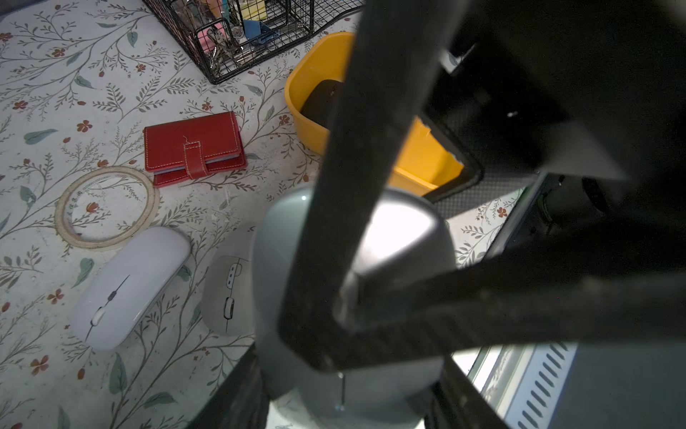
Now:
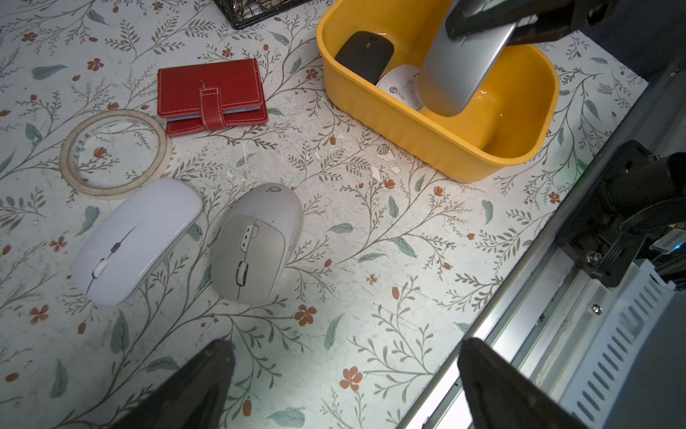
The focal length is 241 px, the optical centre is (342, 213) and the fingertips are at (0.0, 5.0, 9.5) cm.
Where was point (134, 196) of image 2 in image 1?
[127, 245]
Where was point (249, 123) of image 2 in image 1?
[229, 169]
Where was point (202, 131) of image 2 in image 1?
[187, 180]
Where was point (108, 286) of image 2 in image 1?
[106, 332]
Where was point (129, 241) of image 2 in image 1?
[124, 289]
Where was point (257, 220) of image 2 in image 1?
[240, 259]
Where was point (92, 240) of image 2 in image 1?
[89, 290]
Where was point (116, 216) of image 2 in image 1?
[111, 266]
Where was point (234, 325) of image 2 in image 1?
[224, 355]
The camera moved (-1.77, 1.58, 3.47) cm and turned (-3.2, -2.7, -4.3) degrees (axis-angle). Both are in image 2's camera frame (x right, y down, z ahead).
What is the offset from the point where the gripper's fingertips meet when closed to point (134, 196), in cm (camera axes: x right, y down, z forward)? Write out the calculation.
Match in image 1: (127, 245)
Lens distortion: small, but non-square pixels can throw off triangulation
Depth by eye ≈ 21.4 cm
Right of the camera = (x − centre x) × depth ÷ focal length = (134 − 342) × 21.4 ÷ 241 = -18.5 cm
Down from the camera = (y − centre y) × depth ÷ focal length = (196 − 213) × 21.4 ÷ 241 = -1.5 cm
From the fingertips = (right, down, depth) − fingertips = (-18.5, -1.5, 21.4) − (0.0, 5.0, 9.5) = (-18.5, -6.5, 11.9) cm
Would the fingertips close on that exact spot? no
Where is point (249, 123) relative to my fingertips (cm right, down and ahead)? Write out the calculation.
Match in image 1: (229, 169)
Lens distortion: small, but non-square pixels can throw off triangulation
Depth by eye ≈ 25.9 cm
Right of the camera ≈ -10.0 cm
Down from the camera ≈ -9.1 cm
From the fingertips = (right, down, depth) − fingertips = (-10.0, -9.1, 25.9) − (0.0, 5.0, 9.5) = (-10.0, -14.1, 16.4) cm
Would the fingertips close on that exact spot? no
